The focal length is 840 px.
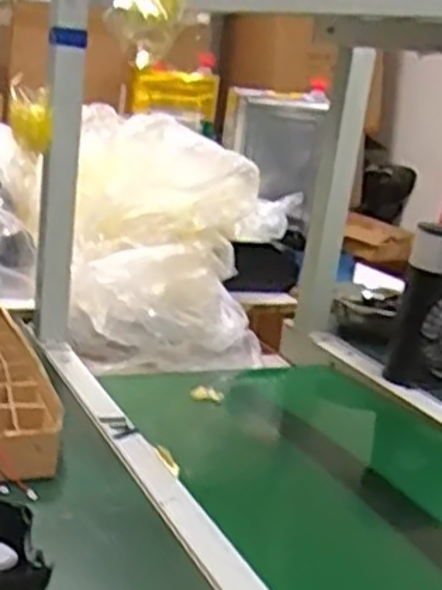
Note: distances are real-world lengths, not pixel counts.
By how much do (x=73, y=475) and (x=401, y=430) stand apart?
60.8 centimetres

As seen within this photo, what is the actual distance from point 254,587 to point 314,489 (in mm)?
560

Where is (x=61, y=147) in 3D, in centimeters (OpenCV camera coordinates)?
(-21.4, -19.5, 112.7)

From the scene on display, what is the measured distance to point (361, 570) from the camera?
4.179 feet

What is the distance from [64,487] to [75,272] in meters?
0.48

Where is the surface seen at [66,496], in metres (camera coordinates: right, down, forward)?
(-0.151, 0.198, 0.802)

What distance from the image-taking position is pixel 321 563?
4.235 ft

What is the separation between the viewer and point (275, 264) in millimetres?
1655

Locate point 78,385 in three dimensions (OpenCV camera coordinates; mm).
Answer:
(-183, 116, 1058)

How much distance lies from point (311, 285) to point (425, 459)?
336 mm

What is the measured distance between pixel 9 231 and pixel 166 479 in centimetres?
64.8

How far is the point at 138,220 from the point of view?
1431 millimetres

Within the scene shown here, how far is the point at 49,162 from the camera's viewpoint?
1121 mm

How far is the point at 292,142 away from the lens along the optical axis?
1960 millimetres

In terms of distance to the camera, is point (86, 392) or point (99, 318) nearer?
point (86, 392)

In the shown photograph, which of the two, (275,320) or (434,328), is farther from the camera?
(275,320)

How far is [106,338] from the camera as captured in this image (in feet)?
4.32

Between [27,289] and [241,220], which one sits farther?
[241,220]

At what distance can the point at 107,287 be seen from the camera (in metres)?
1.22

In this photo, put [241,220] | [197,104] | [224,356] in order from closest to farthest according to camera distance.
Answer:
[224,356], [241,220], [197,104]

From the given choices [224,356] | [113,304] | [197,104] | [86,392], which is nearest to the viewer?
[86,392]

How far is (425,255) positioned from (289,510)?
44.6 centimetres

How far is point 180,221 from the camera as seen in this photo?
4.858 feet
